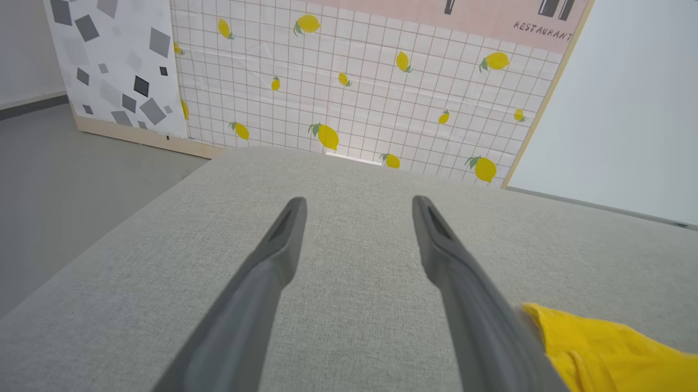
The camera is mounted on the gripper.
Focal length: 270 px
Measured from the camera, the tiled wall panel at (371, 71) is 86 cm away.
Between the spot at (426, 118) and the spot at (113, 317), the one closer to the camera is the spot at (113, 317).
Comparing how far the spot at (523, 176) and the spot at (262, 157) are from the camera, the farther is the spot at (523, 176).
